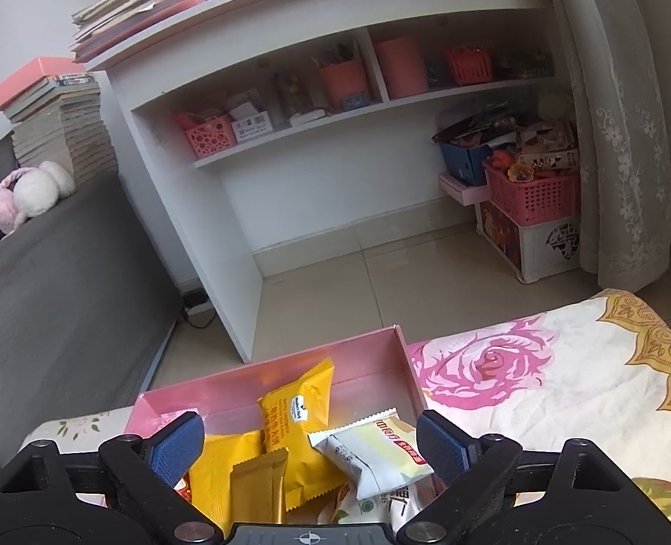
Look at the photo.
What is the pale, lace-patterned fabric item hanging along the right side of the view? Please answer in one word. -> Curtain
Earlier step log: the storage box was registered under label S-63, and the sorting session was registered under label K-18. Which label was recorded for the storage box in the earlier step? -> Label S-63
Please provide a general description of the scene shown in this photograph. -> A gripper is positioned over an open pink box of wrapped packets, which rests on a floral cloth. Behind it stands a white desk or shelving unit holding baskets and assorted items, with a curtain to the right. A grey surface with a stack of books and a plush toy is visible on the left.
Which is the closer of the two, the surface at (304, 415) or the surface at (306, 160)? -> surface at (304, 415)
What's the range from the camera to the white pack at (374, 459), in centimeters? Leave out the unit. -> 19
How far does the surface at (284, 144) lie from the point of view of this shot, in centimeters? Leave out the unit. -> 107
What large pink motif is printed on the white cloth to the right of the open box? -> The cloth bears a large pink flower resembling a rose.
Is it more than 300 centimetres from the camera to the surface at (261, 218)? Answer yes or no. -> No
